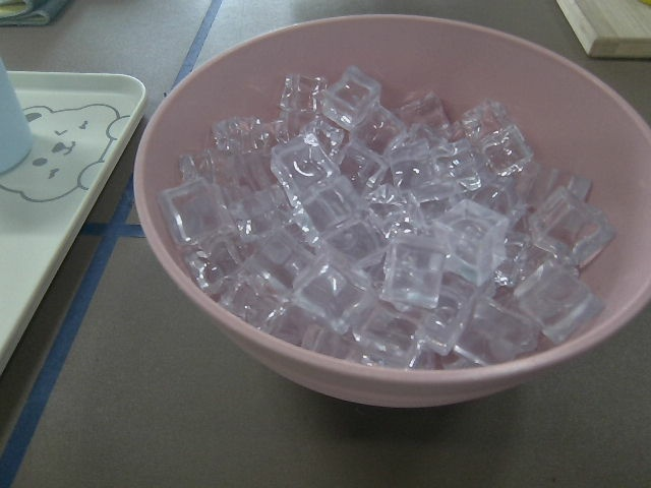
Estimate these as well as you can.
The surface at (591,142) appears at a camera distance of 0.21 m.
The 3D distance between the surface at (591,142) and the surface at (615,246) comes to 0.05 m.
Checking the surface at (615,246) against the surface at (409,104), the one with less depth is the surface at (615,246).
